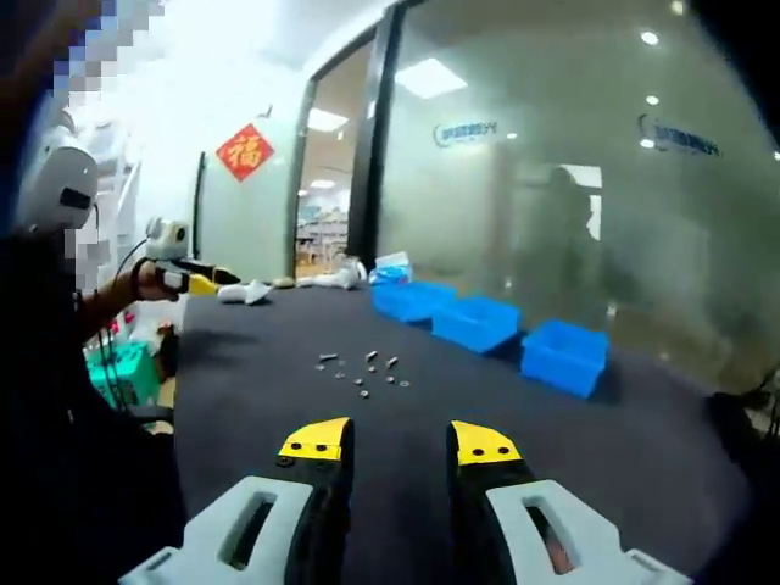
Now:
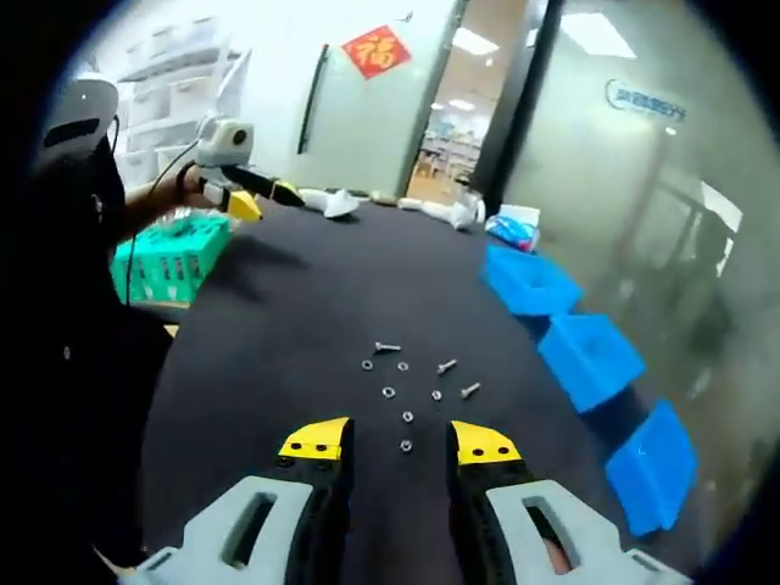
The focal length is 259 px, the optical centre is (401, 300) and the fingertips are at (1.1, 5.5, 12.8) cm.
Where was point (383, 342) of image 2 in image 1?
[324, 354]
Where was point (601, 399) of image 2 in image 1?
[498, 341]
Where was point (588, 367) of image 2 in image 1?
[475, 324]
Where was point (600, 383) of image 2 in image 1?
[490, 332]
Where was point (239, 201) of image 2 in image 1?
[198, 282]
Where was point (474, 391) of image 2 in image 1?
[394, 362]
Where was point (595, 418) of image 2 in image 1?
[498, 354]
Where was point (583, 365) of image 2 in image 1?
[470, 324]
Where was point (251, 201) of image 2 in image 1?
[207, 280]
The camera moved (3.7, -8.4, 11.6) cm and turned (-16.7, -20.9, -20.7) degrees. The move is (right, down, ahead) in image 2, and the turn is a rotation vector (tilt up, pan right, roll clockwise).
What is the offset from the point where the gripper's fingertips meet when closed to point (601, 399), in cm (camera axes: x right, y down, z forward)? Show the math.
Match in image 1: (498, 341)
Lens distortion: too large to triangulate
Depth ≈ 20.5 cm
Right of the camera ≈ 21.9 cm
Down from the camera ≈ 10.8 cm
Offset = (right, down, depth) - fingertips = (21.9, 10.8, 20.5) - (1.1, 5.5, 12.8) = (20.8, 5.3, 7.7) cm
Between the fingers? no
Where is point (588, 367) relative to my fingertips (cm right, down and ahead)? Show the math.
Match in image 1: (475, 324)
Lens distortion: too large to triangulate
Depth ≈ 21.9 cm
Right of the camera ≈ 20.0 cm
Down from the camera ≈ 7.2 cm
Offset = (right, down, depth) - fingertips = (20.0, 7.2, 21.9) - (1.1, 5.5, 12.8) = (18.9, 1.7, 9.1) cm
Between the fingers? no
